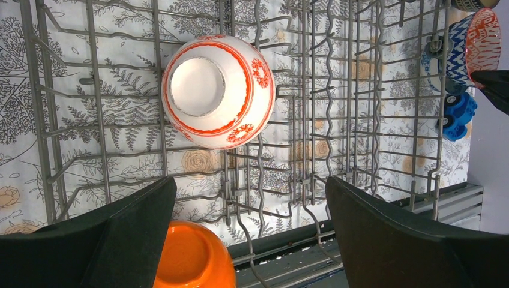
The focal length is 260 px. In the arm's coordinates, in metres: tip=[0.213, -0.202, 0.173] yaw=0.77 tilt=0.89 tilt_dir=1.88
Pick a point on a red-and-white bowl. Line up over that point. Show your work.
Red-and-white bowl: pixel (218, 78)
Where the gripper would land: (185, 150)
Gap right in the picture ≈ 0.005 m
Gap up in the picture ≈ 0.067 m
Picture right, in the arm's axes = (cos(yaw), sin(yaw)) = (cos(0.77), sin(0.77)) = (0.718, 0.696)
Picture up, in the arm's axes = (-sin(yaw), cos(yaw)) = (-0.696, 0.718)
Move = gap right * picture right + gap up * picture up = 0.005 * (0.718, 0.696) + 0.067 * (-0.696, 0.718) = (-0.043, 0.052) m
Goal = tip + move = (0.213, -0.202) + (-0.043, 0.052) = (0.170, -0.150) m
Distance to move = sqrt((-0.043)^2 + 0.052^2) = 0.067 m
Already lined up (within 0.02 m)? 0.067 >= 0.02, so no
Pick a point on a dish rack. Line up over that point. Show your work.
Dish rack: pixel (352, 92)
Where the gripper would land: (185, 150)
Gap right in the picture ≈ 0.261 m
Gap up in the picture ≈ 0.075 m
Picture right, in the arm's axes = (cos(yaw), sin(yaw)) = (cos(0.77), sin(0.77)) = (0.718, 0.696)
Picture up, in the arm's axes = (-sin(yaw), cos(yaw)) = (-0.696, 0.718)
Move = gap right * picture right + gap up * picture up = 0.261 * (0.718, 0.696) + 0.075 * (-0.696, 0.718) = (0.135, 0.236) m
Goal = tip + move = (0.213, -0.202) + (0.135, 0.236) = (0.348, 0.034) m
Distance to move = sqrt(0.135^2 + 0.236^2) = 0.272 m
Already lined up (within 0.02 m)? 0.272 >= 0.02, so no
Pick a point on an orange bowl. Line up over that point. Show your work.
Orange bowl: pixel (195, 262)
Where the gripper would land: (185, 150)
Gap right in the picture ≈ -0.017 m, ignoring height (the point only appears right of the landing spot because of the viewpoint)
Gap up in the picture ≈ -0.082 m
Picture right, in the arm's axes = (cos(yaw), sin(yaw)) = (cos(0.77), sin(0.77)) = (0.718, 0.696)
Picture up, in the arm's axes = (-sin(yaw), cos(yaw)) = (-0.696, 0.718)
Move = gap right * picture right + gap up * picture up = -0.017 * (0.718, 0.696) + (-0.082) * (-0.696, 0.718) = (0.045, -0.071) m
Goal = tip + move = (0.213, -0.202) + (0.045, -0.071) = (0.258, -0.273) m
Distance to move = sqrt(0.045^2 + (-0.071)^2) = 0.084 m
Already lined up (within 0.02 m)? 0.084 >= 0.02, so no
